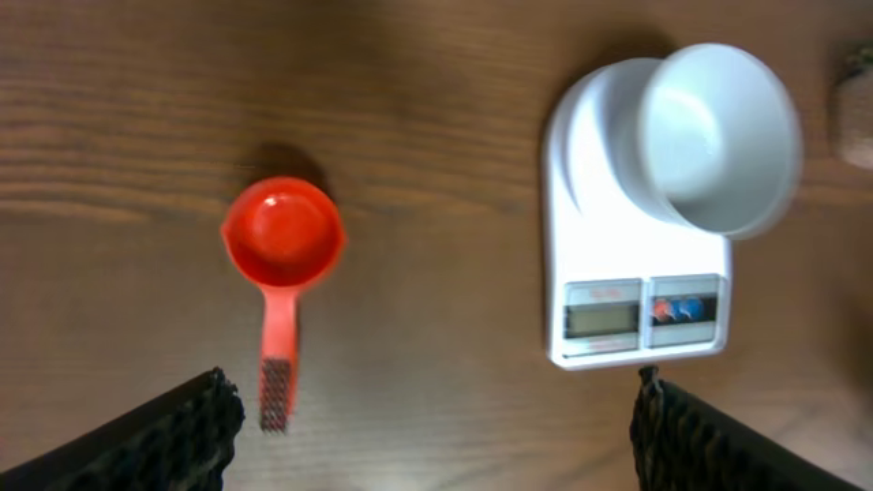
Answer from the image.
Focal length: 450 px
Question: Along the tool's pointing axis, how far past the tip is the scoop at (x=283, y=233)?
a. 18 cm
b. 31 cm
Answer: a

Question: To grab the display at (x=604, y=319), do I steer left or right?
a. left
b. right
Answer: b

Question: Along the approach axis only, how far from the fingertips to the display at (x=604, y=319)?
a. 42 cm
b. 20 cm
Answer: b

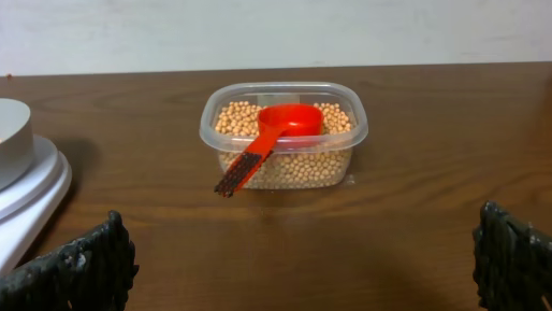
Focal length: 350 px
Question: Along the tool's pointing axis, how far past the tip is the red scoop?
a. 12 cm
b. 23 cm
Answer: b

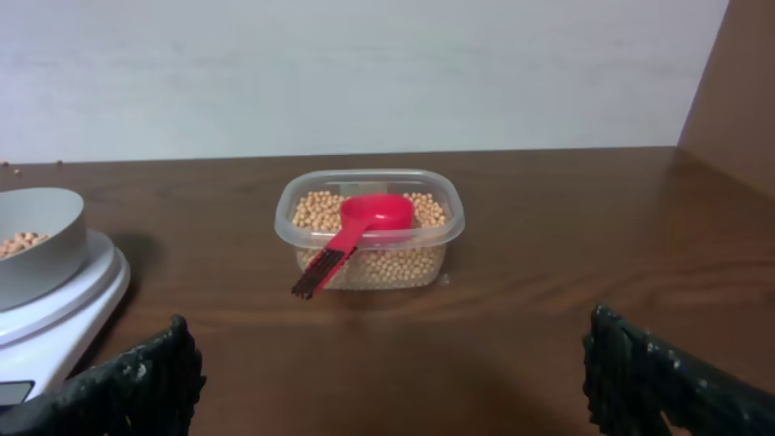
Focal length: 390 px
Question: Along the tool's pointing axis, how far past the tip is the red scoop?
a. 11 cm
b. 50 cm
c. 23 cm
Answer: c

